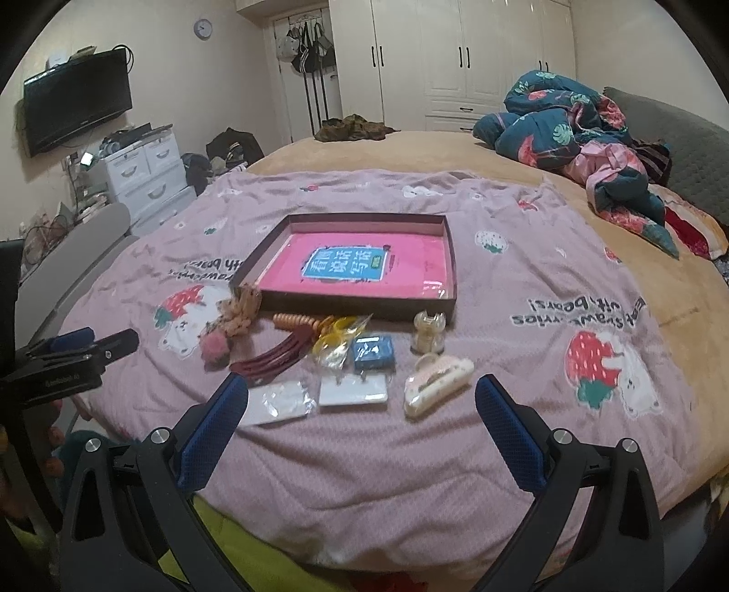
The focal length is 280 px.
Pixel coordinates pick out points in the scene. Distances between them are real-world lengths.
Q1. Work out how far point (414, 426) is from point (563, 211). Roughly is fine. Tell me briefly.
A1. Around 63 cm, point to point.

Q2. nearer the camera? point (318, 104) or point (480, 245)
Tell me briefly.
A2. Point (480, 245) is closer.

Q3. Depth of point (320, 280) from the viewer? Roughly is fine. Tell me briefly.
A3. It's about 41 cm away.

